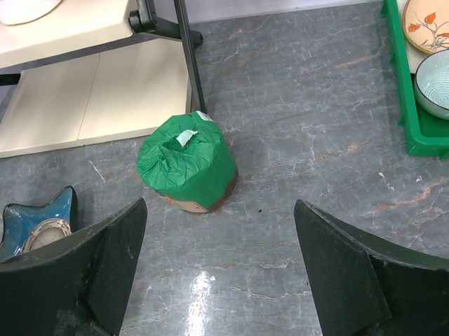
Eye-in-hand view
**Measure the width of the green roll at column 186, row 162 from the image. In meters, please. Just the number.**
0.139

**Which one is more distant from the lens: the cream bottom board at column 114, row 94 or the tray at column 414, row 118?**
cream bottom board

